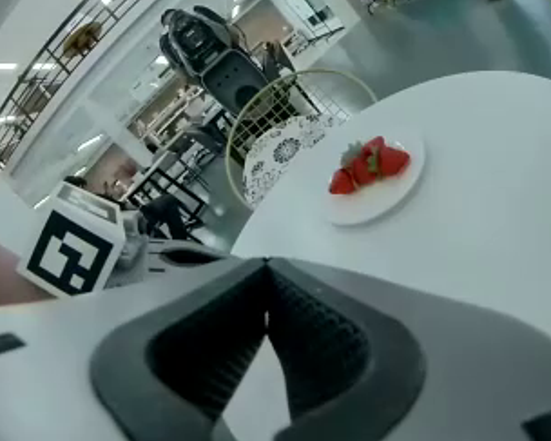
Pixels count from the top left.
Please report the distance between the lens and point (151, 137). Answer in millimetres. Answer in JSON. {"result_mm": 4214}
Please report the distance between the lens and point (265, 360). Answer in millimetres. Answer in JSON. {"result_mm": 276}
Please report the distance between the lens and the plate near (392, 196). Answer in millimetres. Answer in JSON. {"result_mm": 275}
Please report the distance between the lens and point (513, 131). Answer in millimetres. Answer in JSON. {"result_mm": 200}
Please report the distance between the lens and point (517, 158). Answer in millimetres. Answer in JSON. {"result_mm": 188}
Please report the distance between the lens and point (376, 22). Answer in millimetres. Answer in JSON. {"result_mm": 3092}
